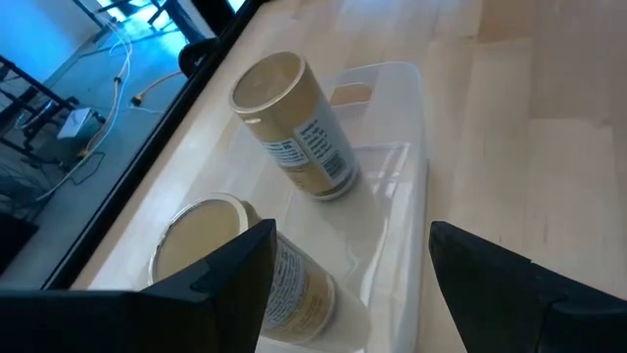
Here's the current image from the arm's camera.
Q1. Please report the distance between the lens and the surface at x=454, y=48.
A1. 13 inches

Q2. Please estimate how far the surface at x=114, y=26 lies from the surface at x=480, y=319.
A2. 208 inches

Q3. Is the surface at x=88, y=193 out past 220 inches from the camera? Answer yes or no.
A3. no

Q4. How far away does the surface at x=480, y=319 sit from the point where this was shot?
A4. 3 inches

